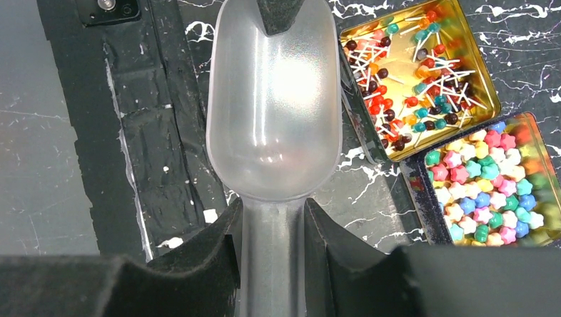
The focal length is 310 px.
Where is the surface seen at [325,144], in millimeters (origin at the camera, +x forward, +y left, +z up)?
(118, -17, 5)

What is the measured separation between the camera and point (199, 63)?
389 millimetres

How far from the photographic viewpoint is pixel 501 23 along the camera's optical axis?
45.9cm

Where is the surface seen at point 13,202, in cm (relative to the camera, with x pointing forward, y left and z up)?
(34.7, 30.5, -5.1)

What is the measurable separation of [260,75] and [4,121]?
391 mm

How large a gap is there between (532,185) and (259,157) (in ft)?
1.57

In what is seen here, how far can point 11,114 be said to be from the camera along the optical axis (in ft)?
1.16

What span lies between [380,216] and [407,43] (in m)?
0.24

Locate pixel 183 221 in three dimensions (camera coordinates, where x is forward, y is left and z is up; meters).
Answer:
(0.377, 0.119, -0.078)

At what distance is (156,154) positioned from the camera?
0.38m

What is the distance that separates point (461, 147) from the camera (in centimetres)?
42.2

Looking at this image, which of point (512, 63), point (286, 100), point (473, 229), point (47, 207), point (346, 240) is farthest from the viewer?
point (512, 63)

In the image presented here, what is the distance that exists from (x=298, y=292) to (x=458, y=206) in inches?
14.92

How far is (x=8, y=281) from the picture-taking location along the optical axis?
3.1cm

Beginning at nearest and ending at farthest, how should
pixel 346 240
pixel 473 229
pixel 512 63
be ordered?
pixel 346 240
pixel 473 229
pixel 512 63

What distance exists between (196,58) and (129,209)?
0.20 meters

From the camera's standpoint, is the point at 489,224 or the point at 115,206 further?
the point at 489,224

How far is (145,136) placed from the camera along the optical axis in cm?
37.6

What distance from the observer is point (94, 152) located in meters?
0.36

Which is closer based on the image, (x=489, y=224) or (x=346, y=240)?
(x=346, y=240)

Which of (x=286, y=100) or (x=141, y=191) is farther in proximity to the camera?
(x=141, y=191)

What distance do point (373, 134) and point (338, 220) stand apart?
120mm

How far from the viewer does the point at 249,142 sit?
0.12 m
